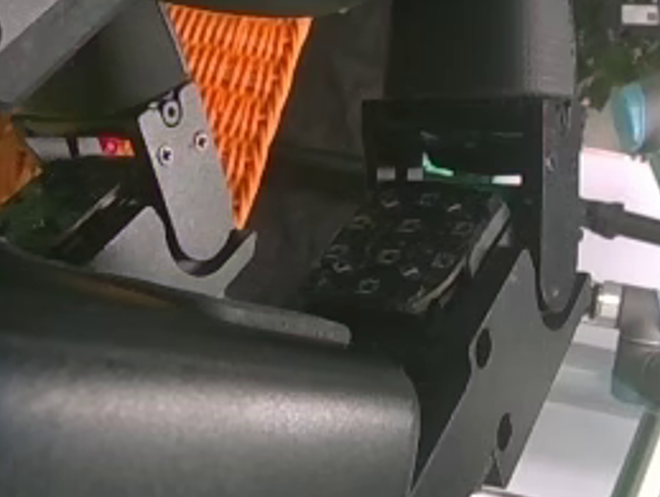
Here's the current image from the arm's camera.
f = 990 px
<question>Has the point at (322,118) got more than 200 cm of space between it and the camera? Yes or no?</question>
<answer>No.</answer>
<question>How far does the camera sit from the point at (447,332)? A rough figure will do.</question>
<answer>It's roughly 13 cm from the lens.</answer>
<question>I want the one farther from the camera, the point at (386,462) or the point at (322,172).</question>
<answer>The point at (322,172) sits farther back.</answer>
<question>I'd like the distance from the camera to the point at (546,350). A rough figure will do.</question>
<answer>I'd estimate 15 cm.</answer>
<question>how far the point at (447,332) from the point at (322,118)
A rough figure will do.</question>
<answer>I'd say 88 cm.</answer>
